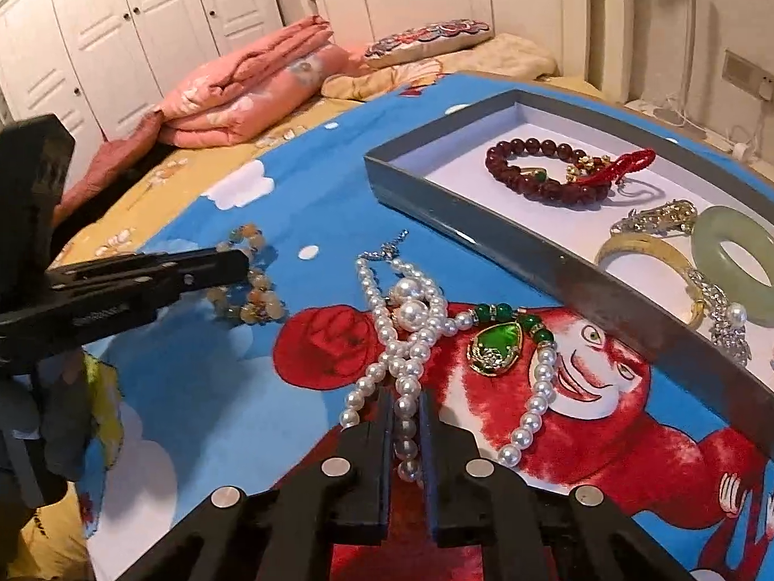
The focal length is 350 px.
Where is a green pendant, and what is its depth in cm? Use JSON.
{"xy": [493, 350], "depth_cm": 13.8}
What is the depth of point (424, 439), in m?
0.091
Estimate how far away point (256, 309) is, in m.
0.170
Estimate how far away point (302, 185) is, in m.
0.248
